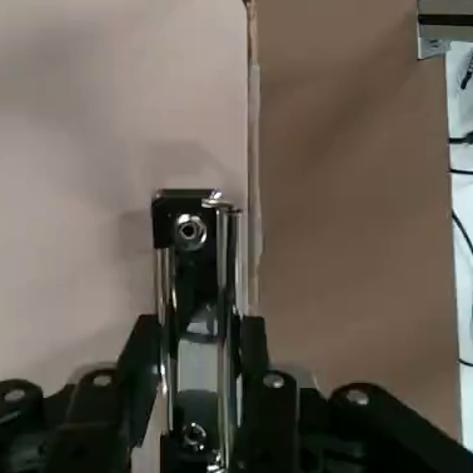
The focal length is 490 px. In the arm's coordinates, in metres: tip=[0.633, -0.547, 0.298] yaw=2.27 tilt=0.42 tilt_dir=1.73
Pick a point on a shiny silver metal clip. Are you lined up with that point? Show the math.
Shiny silver metal clip: pixel (197, 327)
Where the gripper would land: (202, 342)
Error right in the picture ≈ -0.004 m
Error up in the picture ≈ 0.012 m
Picture right, in the arm's axes = (cos(yaw), sin(yaw)) = (cos(2.27), sin(2.27)) = (-0.644, 0.765)
Picture up, in the arm's axes = (-sin(yaw), cos(yaw)) = (-0.765, -0.644)
Move = error right × picture right + error up × picture up = -0.004 × (-0.644, 0.765) + 0.012 × (-0.765, -0.644) = (-0.007, -0.011) m
Target = tip + move = (0.633, -0.547) + (-0.007, -0.011) = (0.626, -0.558) m
Distance to move = √((-0.007)² + (-0.011)²) = 0.013 m
Lined up (within 0.02 m)? 0.013 < 0.02, so yes
